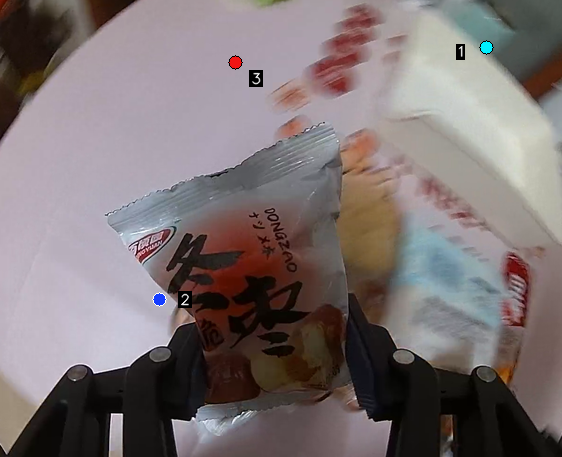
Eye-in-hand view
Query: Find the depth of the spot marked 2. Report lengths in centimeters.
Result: About 21.5 cm.
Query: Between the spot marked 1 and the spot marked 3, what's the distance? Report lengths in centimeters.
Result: About 48.9 cm.
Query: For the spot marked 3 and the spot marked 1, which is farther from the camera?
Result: The spot marked 1.
